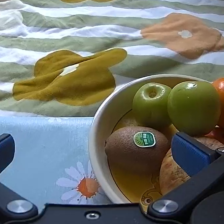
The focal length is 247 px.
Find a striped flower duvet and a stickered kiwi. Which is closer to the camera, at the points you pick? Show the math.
Striped flower duvet: pixel (64, 36), depth ≈ 78.8 cm
Stickered kiwi: pixel (136, 148), depth ≈ 22.4 cm
Compare the depths: 22.4 < 78.8
Closer to the camera: stickered kiwi
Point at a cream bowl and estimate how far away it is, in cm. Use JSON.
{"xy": [94, 143], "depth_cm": 23.6}
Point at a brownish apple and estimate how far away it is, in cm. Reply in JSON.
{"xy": [172, 173], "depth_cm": 18.4}
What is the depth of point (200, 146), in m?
0.11
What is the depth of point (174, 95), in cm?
22.4
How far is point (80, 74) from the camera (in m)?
0.61
